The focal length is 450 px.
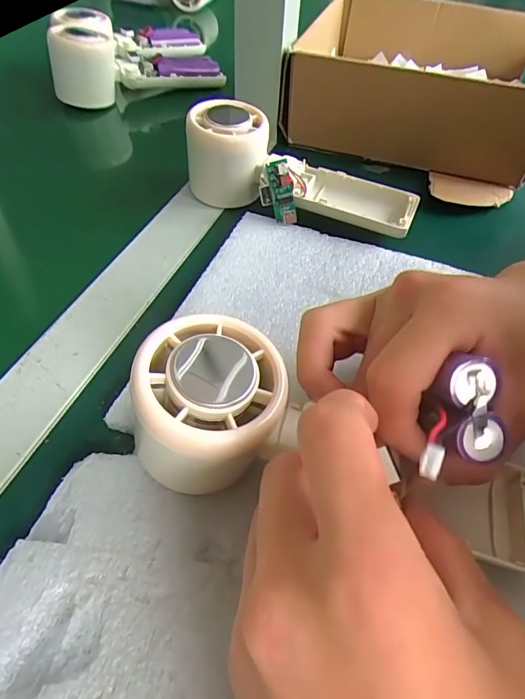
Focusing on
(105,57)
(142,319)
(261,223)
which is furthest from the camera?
(105,57)

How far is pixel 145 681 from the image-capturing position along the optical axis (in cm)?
14.9

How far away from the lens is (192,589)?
16.8 cm

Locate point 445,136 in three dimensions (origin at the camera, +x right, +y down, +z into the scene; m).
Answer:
(0.143, -0.167, 0.352)

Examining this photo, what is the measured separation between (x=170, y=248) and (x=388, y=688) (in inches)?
10.40

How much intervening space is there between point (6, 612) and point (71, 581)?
0.02 meters

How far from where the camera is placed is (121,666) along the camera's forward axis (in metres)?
0.15

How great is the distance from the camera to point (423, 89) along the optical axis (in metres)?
0.33

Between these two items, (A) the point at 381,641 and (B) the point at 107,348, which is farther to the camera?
(B) the point at 107,348

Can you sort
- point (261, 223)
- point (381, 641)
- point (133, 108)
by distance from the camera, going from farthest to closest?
point (133, 108) > point (261, 223) > point (381, 641)

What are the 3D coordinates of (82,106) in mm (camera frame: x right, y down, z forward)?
(-172, -233, 431)

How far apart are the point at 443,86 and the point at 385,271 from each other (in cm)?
15.8

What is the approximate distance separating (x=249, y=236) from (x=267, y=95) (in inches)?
6.63

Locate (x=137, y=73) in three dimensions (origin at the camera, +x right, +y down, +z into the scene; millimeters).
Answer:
(-120, -266, 434)

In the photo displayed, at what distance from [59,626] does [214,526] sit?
0.205 feet

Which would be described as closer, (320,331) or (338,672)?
(338,672)

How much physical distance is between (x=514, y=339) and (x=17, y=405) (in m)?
0.22

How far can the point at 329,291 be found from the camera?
0.882 feet

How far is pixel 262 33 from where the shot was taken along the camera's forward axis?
1.127 ft

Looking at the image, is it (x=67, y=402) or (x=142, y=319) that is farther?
(x=142, y=319)

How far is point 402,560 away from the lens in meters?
0.10

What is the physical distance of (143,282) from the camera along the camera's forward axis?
279mm

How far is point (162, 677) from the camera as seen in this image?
150 mm
